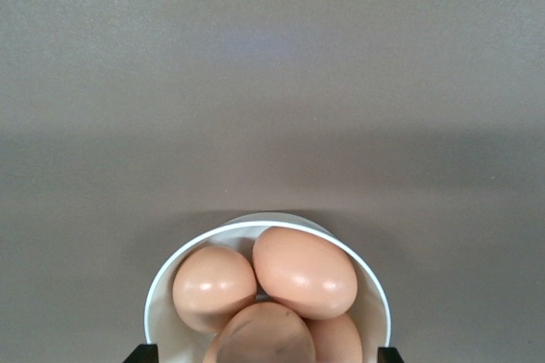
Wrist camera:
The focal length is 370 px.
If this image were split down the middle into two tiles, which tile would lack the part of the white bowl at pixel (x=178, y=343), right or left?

Right

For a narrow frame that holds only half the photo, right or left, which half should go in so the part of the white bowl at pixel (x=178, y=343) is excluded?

Right

